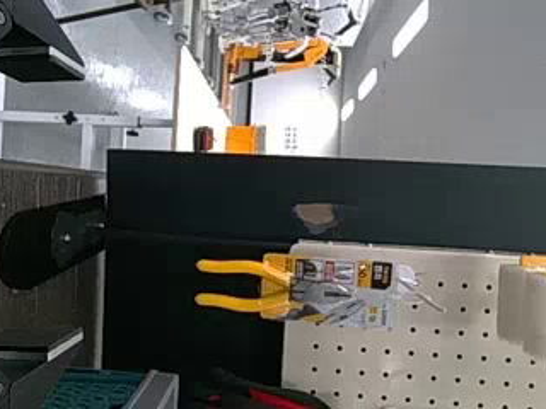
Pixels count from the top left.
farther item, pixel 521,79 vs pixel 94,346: pixel 521,79
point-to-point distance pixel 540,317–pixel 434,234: 17 centimeters
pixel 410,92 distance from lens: 412 centimeters
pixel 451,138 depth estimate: 314 centimeters
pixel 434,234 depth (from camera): 50 centimeters
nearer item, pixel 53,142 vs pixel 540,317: pixel 540,317
